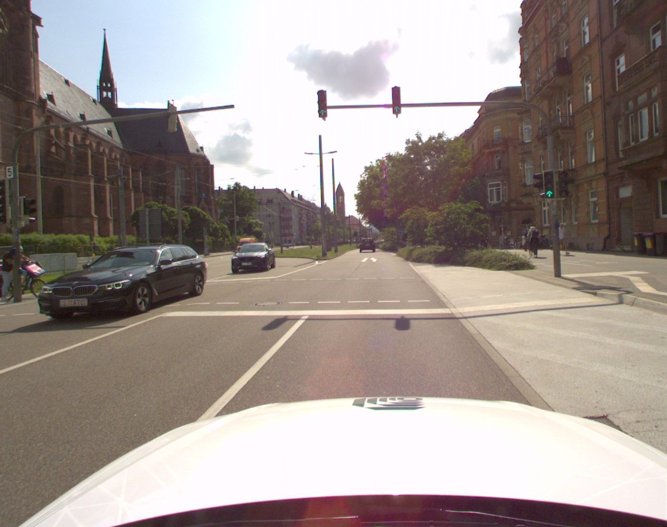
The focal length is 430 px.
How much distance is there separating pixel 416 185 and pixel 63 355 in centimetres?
5157

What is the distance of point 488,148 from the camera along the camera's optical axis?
4828 centimetres

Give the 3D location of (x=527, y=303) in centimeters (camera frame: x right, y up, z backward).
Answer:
(396, -80, -833)

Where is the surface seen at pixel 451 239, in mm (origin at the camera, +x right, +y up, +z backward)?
(6240, 1232, -21744)

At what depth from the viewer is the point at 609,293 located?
26.3 ft

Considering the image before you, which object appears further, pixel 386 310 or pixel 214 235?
pixel 214 235

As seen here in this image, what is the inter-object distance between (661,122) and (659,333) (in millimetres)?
15661

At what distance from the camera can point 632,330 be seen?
5567 millimetres

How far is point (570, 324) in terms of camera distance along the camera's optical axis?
6.28 m

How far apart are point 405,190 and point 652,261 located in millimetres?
42595

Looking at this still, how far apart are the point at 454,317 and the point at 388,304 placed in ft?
6.83

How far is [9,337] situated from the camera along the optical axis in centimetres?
806

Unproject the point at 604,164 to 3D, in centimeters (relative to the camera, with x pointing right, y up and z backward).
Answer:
(1584, 566, -2299)

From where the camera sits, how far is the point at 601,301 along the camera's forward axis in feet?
25.6

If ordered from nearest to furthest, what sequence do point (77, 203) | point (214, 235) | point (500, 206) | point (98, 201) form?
point (500, 206)
point (77, 203)
point (98, 201)
point (214, 235)

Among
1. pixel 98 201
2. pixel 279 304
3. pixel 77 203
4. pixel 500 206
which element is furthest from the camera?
pixel 98 201

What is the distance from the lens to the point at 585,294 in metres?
8.67

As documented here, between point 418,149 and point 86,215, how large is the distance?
45922mm

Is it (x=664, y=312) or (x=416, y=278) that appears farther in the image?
(x=416, y=278)

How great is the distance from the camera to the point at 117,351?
252 inches

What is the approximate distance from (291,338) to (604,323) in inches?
186

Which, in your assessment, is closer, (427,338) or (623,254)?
(427,338)

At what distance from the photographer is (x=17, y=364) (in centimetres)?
598
